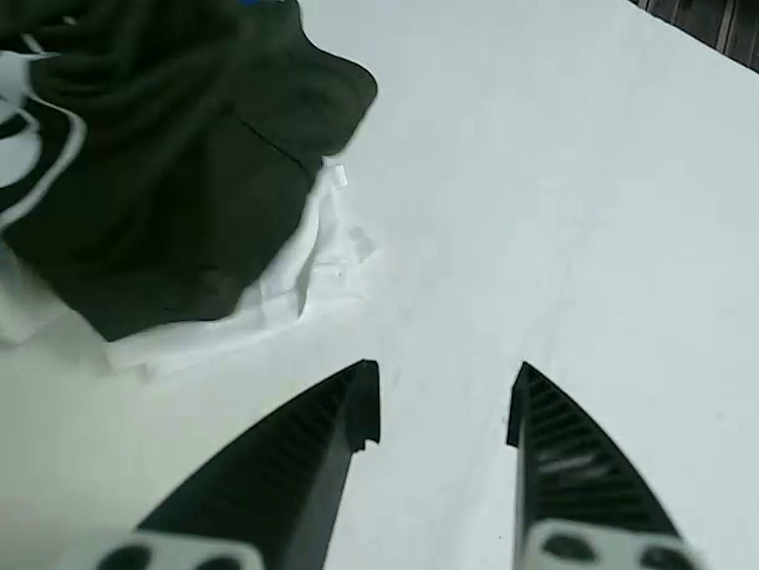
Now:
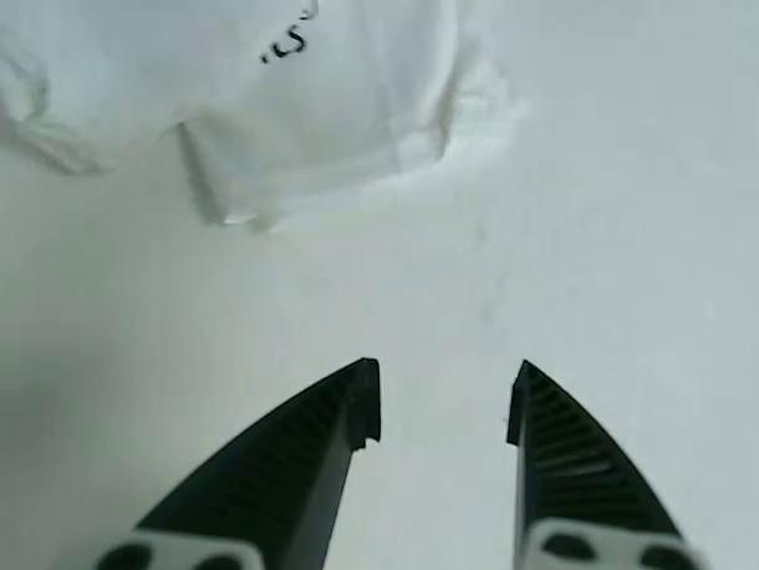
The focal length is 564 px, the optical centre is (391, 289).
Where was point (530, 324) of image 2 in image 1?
[360, 298]
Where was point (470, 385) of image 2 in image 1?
[328, 361]
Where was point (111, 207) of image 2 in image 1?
out of view
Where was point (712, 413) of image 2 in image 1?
[525, 317]
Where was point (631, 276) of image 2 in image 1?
[425, 236]
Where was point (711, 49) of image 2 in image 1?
[426, 53]
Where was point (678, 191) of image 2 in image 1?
[438, 162]
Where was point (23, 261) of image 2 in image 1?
out of view
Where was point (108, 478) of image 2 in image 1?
[47, 542]
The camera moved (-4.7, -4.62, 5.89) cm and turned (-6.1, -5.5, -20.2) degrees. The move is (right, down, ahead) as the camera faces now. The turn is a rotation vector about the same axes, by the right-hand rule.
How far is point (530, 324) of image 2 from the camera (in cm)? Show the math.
In image 1: (360, 298)
Lens distortion: small
Without the rotation = (360, 298) rotated by (6.1, 5.5, 20.2) degrees = (422, 237)
Parallax in x = 422 - 530 = -108 px
Pixels from centre = 422 - 391 = 31 px
Depth = (focal length * move right - pixels from centre * move ahead) / parallax = (564 * (-4.7) - 31 * 5.89) / (-108) = (-2650.8 - 182.59) / (-108) = -2833.39 / (-108) = 26.2 cm
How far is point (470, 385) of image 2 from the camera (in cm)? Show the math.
In image 1: (328, 361)
Lens distortion: small
Without the rotation = (328, 361) rotated by (6.1, 5.5, 20.2) degrees = (371, 285)
Parallax in y = 285 - 385 = -100 px
Pixels from centre = 285 - 289 = -4 px
Depth = (focal length * move down - pixels from centre * move ahead) / parallax = (564 * (-4.62) - (-4) * 5.89) / (-100) = (-2605.68 - (-23.56)) / (-100) = -2582.12 / (-100) = 25.8 cm
